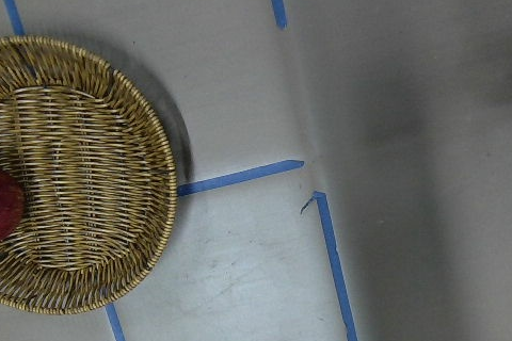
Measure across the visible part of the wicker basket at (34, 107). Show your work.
Real size ~ 24.4 cm
Opposite edges: (59, 41), (59, 313)
Size in the image = 313 - 41 = 272 px
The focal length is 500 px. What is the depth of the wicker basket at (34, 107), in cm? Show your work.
Depth = focal length * real size / size in the image = 500 * 24.4 / 272 = 44.9 cm
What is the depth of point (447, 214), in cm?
47.4
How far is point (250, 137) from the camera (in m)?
0.463
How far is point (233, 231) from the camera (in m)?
0.486
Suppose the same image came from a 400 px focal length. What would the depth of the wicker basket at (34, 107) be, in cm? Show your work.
Depth = focal length * real size / size in the image = 400 * 24.4 / 272 = 35.9 cm
